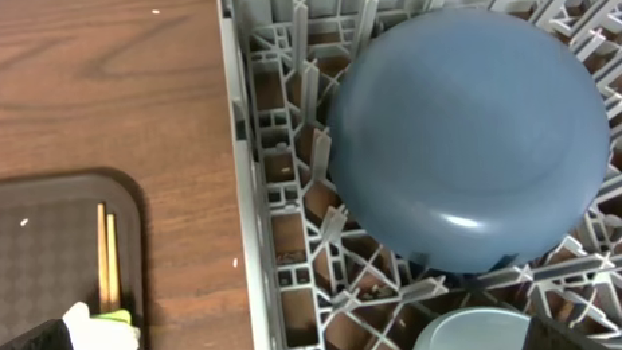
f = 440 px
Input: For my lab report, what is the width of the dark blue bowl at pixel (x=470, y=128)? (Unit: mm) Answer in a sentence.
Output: The dark blue bowl at pixel (x=470, y=128) is approximately 181 millimetres in width.
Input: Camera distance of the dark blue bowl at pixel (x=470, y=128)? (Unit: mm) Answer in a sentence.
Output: Relative to the camera, the dark blue bowl at pixel (x=470, y=128) sits at a depth of 279 millimetres.
